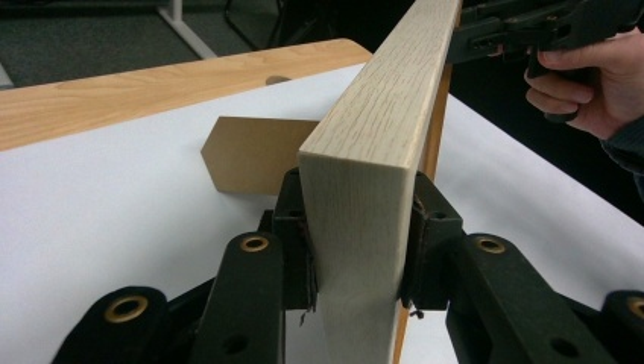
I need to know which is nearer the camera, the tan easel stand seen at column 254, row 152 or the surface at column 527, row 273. The surface at column 527, row 273.
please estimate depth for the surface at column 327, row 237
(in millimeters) ~77 mm.
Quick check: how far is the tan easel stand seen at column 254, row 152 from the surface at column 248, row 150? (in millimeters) ~5 mm.
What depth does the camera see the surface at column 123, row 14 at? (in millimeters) ~1558 mm.
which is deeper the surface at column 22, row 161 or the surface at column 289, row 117 The surface at column 289, row 117.
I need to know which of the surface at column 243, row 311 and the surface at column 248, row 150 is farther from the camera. The surface at column 248, row 150.
